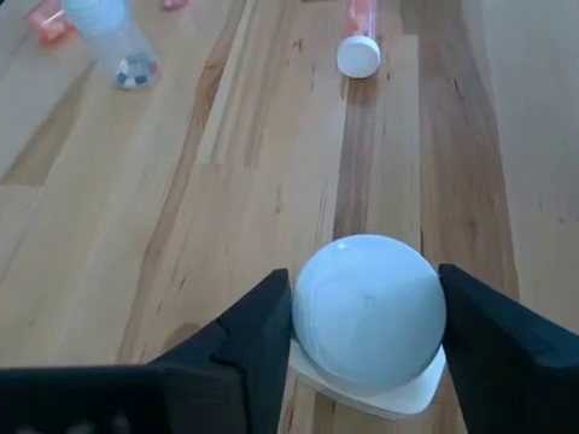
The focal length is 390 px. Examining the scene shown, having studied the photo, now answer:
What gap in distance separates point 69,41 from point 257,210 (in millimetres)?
228

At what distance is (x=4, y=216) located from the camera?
0.240 meters

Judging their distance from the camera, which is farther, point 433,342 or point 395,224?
point 395,224

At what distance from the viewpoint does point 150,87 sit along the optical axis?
0.274m

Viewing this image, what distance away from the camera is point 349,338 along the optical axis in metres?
0.090

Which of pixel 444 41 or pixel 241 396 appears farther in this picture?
pixel 444 41

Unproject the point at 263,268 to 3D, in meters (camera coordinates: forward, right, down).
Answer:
(0.195, -0.012, 0.025)

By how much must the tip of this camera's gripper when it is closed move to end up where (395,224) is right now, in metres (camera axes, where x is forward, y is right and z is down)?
(0.086, 0.033, -0.014)

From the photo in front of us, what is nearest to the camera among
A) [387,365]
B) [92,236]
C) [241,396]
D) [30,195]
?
[241,396]

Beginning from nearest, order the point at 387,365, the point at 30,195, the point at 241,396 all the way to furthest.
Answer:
the point at 241,396
the point at 387,365
the point at 30,195

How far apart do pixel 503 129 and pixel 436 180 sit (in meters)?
0.052

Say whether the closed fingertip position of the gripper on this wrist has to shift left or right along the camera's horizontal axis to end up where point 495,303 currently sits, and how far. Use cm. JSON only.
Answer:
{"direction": "right", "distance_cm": 2.2}

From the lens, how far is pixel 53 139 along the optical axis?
265 mm

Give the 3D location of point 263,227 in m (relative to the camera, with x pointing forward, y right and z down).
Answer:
(0.206, -0.013, 0.005)

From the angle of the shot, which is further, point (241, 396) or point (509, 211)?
point (509, 211)

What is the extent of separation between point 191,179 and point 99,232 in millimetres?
57

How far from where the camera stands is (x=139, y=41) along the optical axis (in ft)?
0.870

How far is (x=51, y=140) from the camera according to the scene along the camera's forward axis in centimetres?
26.5

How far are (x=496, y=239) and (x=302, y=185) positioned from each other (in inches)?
4.05

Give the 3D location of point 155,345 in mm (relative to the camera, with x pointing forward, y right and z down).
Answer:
(187, -62, 60)

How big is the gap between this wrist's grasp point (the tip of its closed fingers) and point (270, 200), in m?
0.113

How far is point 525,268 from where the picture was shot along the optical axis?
171mm

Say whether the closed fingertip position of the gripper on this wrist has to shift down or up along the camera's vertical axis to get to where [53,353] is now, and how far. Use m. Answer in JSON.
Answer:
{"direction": "down", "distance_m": 0.046}

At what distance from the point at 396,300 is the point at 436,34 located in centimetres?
22.8

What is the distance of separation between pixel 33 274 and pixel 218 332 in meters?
0.191

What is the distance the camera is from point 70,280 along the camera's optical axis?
21.2cm

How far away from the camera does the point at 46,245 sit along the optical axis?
22.5 cm
